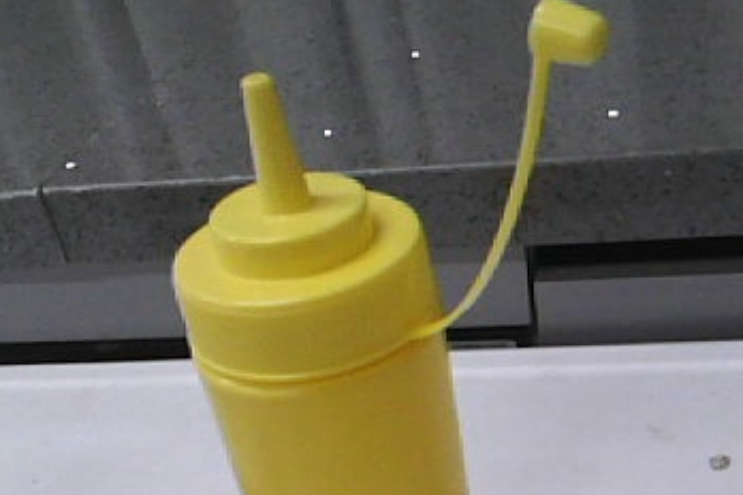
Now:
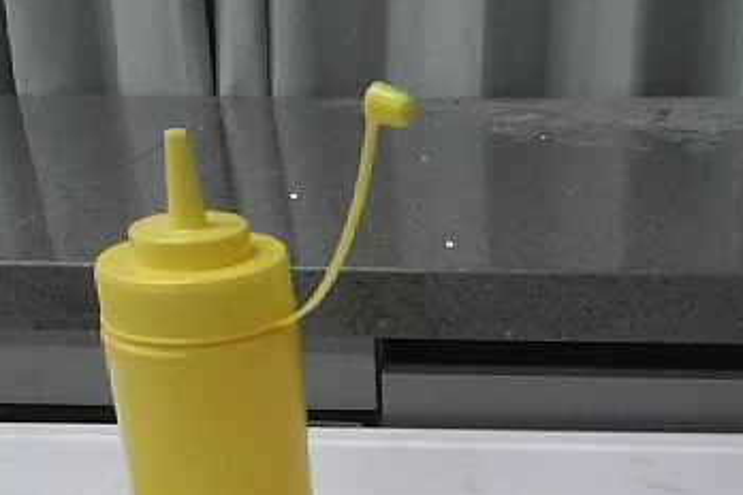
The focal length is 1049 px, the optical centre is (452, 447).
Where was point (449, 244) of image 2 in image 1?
[612, 113]
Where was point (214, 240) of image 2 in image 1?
[322, 231]
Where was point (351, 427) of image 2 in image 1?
[502, 349]
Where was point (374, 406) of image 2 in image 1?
[528, 320]
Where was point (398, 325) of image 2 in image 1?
[554, 229]
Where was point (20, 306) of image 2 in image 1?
[117, 236]
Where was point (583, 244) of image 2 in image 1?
out of view
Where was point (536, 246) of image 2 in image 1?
[725, 106]
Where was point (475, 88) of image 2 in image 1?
out of view
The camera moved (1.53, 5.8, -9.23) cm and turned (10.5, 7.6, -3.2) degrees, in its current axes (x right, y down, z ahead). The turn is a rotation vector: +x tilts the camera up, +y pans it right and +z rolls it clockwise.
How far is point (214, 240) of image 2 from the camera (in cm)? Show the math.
Same point in image 1: (322, 231)
Lens distortion: small
Without the rotation = (322, 231) rotated by (-10.5, -7.6, 3.2) degrees = (189, 413)
Parallax in y = 413 - 240 = 173 px
Pixels from centre = 413 - 447 = -34 px
Depth = (focal length * move down - pixels from centre * move ahead) / parallax = (1049 * 5.8 - (-34) * (-9.23)) / 173 = (6084.2 - 313.82) / 173 = 5770.38 / 173 = 33.4 cm
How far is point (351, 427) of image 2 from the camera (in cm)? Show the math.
Same point in image 1: (502, 349)
Lens distortion: small
Without the rotation = (502, 349) rotated by (-10.5, -7.6, 3.2) degrees = (362, 541)
Parallax in y = 541 - 427 = 114 px
Pixels from centre = 541 - 447 = 94 px
Depth = (focal length * move down - pixels from centre * move ahead) / parallax = (1049 * 5.8 - 94 * (-9.23)) / 114 = (6084.2 - (-867.62)) / 114 = 6951.82 / 114 = 61.0 cm
